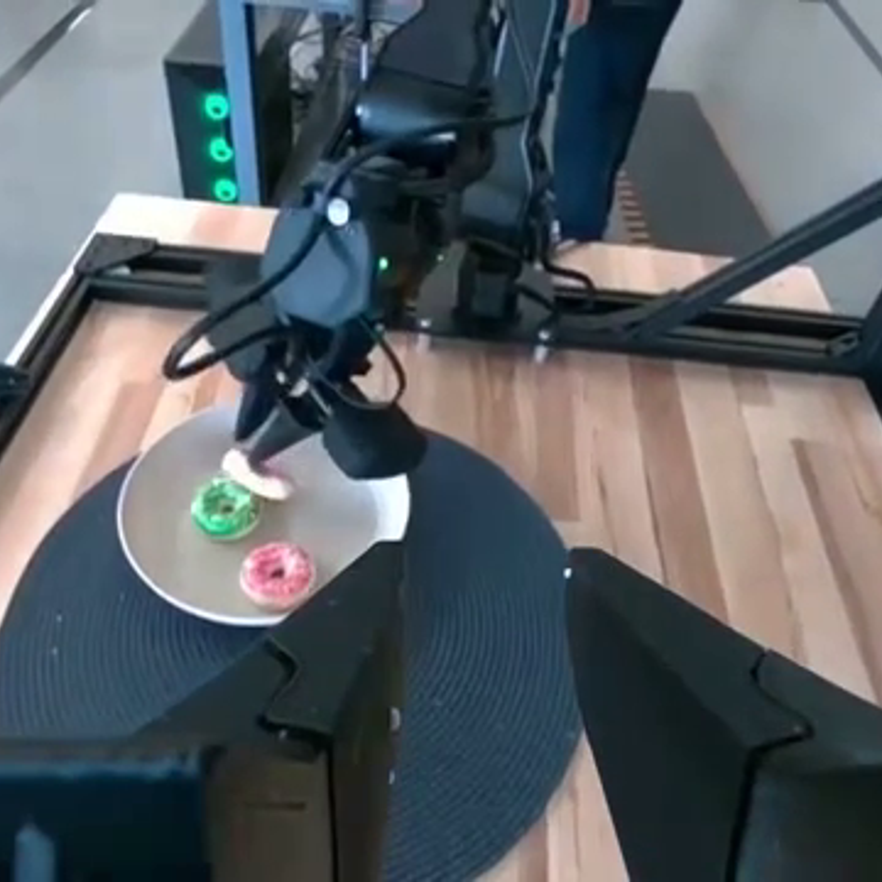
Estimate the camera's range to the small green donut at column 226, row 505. roughly 0.557 metres
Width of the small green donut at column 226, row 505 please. roughly 0.045 metres
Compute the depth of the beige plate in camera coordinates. roughly 0.579 metres
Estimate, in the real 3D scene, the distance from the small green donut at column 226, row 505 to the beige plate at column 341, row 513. roughly 0.082 metres
